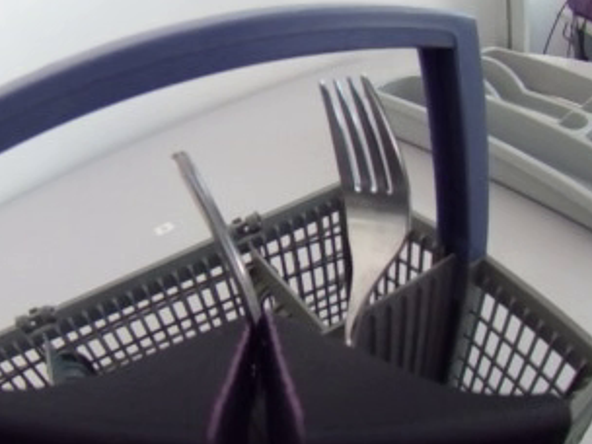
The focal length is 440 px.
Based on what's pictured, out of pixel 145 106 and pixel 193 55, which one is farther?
pixel 145 106

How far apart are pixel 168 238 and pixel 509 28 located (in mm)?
788

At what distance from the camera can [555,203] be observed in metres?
0.341

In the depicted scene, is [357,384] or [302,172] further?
[302,172]

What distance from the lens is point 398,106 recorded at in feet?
1.512

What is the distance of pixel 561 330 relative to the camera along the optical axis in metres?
0.130

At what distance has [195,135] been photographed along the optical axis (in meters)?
0.611

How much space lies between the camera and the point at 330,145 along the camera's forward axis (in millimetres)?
520

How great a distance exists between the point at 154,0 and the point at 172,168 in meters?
0.275

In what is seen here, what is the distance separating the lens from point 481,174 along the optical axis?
127mm

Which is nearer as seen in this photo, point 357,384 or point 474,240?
point 357,384

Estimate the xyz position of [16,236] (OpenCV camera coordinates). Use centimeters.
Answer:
(-33.6, 1.9, 45.7)

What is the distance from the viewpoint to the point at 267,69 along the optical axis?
29.26 inches

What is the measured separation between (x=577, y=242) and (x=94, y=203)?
512mm

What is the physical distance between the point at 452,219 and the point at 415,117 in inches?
13.14

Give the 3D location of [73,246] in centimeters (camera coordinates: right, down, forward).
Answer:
(-23.2, 2.7, 42.0)

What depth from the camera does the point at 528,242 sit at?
32.6cm
